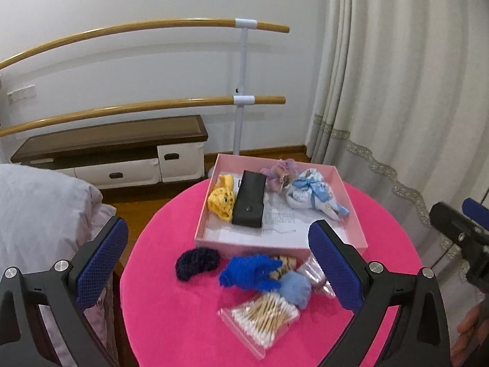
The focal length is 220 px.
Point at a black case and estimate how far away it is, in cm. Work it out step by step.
Pixel: (249, 199)
Edge pixels: (236, 197), (263, 201)
Apparent size = √((263 − 236)² + (201 − 197)²) = 27 px
True size ≈ 5.7 cm
Distance = focal length × true size / apparent size = 220 × 5.7 / 27 = 46.4 cm
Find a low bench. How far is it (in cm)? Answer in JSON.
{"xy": [112, 145], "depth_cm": 125.5}
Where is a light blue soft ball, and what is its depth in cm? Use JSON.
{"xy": [295, 289], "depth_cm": 27.4}
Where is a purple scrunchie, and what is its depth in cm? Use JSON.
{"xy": [279, 174], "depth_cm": 47.5}
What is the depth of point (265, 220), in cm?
42.3
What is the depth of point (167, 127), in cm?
143.1
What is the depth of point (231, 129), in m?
1.758
